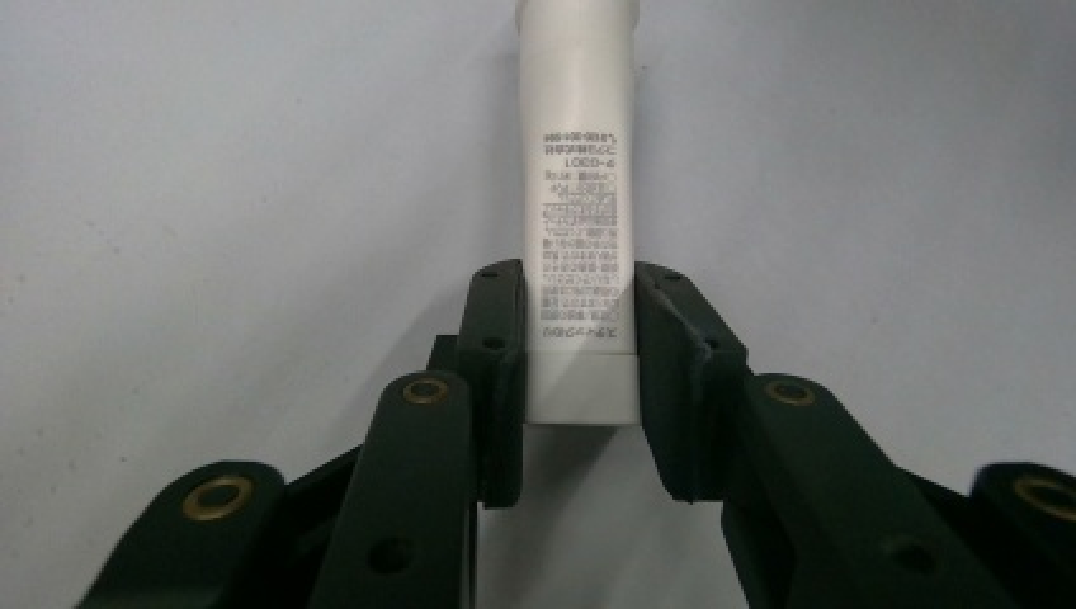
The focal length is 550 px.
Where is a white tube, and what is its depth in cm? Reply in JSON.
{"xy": [577, 69], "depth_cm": 9.4}
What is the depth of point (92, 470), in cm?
9.7
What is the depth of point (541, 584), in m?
0.100
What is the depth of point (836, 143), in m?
0.135
